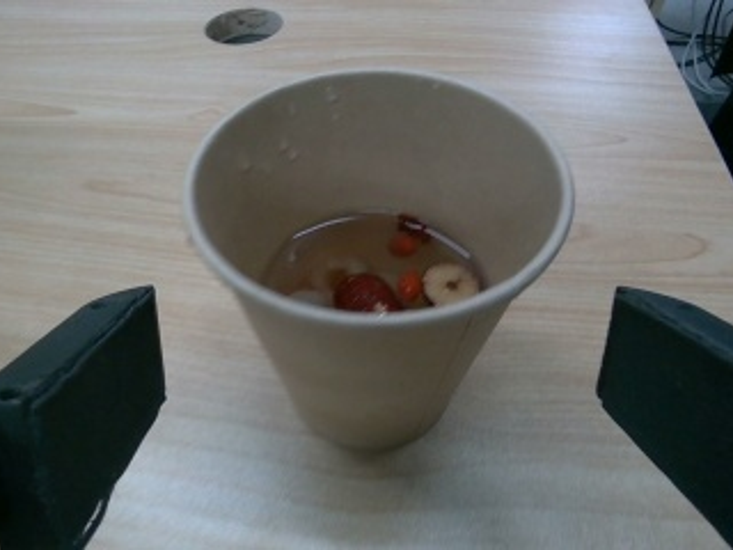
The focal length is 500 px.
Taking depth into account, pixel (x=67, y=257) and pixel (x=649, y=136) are 26 cm apart.
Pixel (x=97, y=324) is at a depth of 7 cm.
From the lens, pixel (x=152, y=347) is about 8 cm away.
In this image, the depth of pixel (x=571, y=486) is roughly 14 cm.
